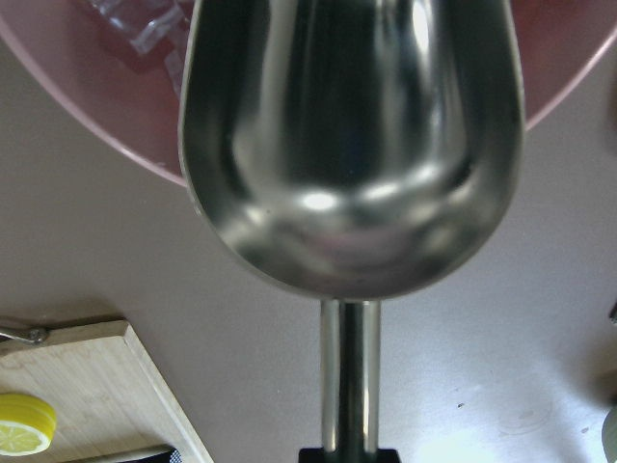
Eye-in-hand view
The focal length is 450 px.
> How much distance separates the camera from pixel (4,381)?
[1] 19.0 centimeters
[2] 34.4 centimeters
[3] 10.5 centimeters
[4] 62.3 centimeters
2
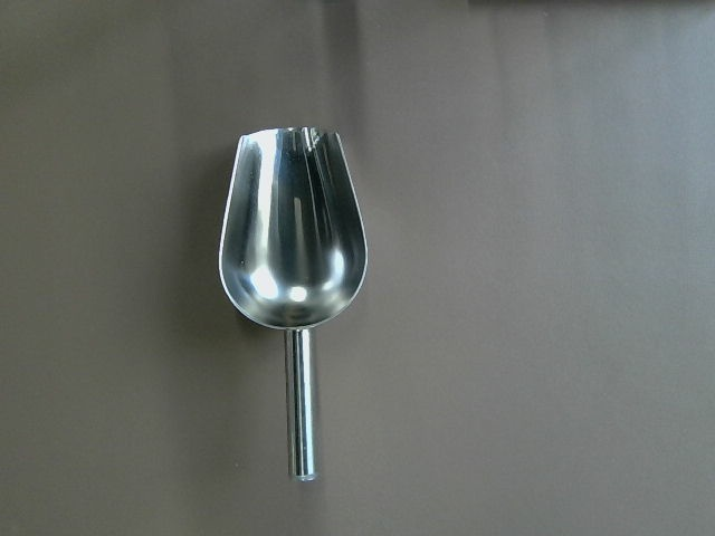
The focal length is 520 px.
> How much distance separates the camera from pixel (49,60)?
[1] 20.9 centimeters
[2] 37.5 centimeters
2
